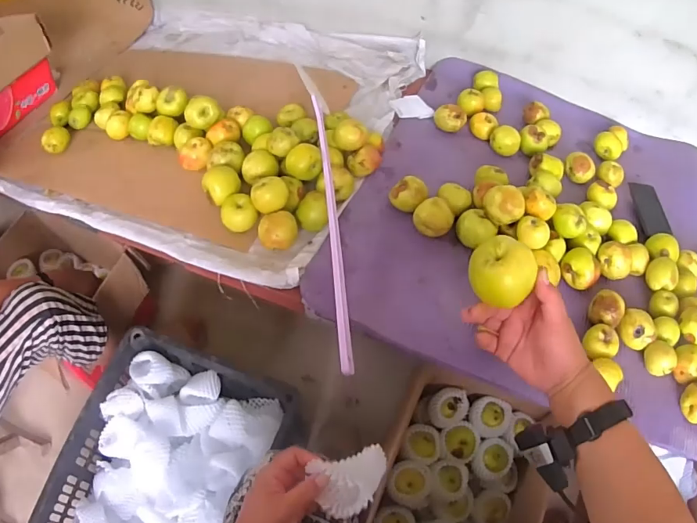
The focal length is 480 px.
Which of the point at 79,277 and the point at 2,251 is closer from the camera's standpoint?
the point at 79,277

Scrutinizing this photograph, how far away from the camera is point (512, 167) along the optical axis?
3.060 ft

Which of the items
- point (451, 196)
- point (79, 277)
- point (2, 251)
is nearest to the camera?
point (451, 196)

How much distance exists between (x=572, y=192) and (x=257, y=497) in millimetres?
827

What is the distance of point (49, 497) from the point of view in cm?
60.2

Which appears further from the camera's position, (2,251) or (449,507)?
(2,251)

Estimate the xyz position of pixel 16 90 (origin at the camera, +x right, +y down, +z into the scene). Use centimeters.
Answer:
(-86.4, -47.5, 98.4)

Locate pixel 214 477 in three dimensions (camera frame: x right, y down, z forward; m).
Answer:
(-0.220, 0.345, 0.699)

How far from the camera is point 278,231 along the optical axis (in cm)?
73.7

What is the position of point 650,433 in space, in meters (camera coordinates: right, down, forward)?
(0.463, 0.250, 0.591)

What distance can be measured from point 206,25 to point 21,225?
76.6cm

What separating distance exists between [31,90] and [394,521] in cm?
136.4

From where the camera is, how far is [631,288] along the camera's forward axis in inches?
29.36

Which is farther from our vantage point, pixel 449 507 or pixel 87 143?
pixel 87 143

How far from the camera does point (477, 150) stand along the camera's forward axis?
955 mm

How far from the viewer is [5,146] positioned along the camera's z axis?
965mm

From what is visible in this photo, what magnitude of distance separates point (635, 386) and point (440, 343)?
1.063 feet

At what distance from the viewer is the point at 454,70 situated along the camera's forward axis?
3.747 ft

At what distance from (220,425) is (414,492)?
357 mm

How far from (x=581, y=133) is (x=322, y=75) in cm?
62.7

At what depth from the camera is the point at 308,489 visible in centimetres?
43.5

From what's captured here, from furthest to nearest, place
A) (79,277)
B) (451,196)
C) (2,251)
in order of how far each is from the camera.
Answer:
(2,251), (79,277), (451,196)

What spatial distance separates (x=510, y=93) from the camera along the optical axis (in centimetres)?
103.9
